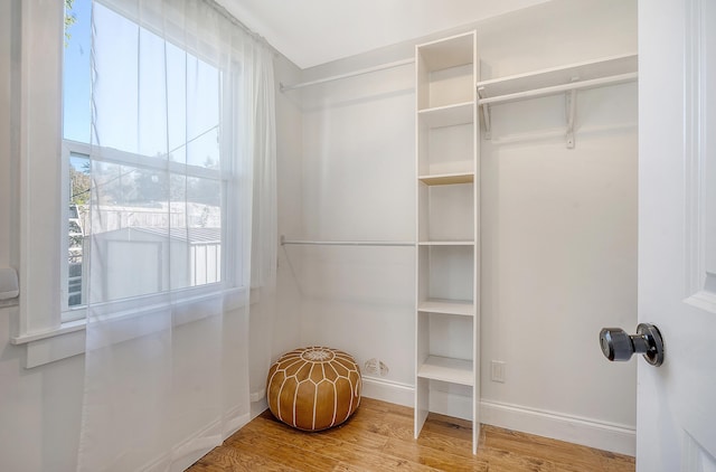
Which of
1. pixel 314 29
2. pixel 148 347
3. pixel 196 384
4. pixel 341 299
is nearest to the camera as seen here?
pixel 148 347

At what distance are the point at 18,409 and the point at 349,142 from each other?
6.79 ft

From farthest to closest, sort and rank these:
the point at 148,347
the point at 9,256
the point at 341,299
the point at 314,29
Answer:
the point at 341,299, the point at 314,29, the point at 148,347, the point at 9,256

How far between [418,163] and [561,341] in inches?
50.3

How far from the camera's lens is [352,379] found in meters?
1.93

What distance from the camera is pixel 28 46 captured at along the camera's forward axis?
3.43 ft

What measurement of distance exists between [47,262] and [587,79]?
8.26 feet

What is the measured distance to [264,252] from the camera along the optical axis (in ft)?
6.38

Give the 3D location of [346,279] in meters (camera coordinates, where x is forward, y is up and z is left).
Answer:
(2.32, -0.31, 0.09)

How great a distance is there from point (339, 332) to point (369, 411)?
549 millimetres

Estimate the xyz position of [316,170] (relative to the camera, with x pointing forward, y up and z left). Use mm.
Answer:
(2424, 500, 320)

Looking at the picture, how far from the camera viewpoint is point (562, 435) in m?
1.76

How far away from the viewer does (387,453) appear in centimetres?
167

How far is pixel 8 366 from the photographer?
39.5 inches

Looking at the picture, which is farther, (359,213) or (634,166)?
(359,213)

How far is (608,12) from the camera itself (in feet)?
5.45

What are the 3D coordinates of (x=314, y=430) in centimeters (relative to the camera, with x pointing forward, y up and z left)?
(180, -110, 24)

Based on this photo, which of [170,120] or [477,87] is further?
[477,87]

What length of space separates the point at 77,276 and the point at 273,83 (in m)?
1.50

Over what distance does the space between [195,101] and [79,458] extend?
151 centimetres

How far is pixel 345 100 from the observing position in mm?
2326

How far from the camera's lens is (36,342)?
1.06 metres

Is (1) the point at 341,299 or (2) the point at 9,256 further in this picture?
(1) the point at 341,299
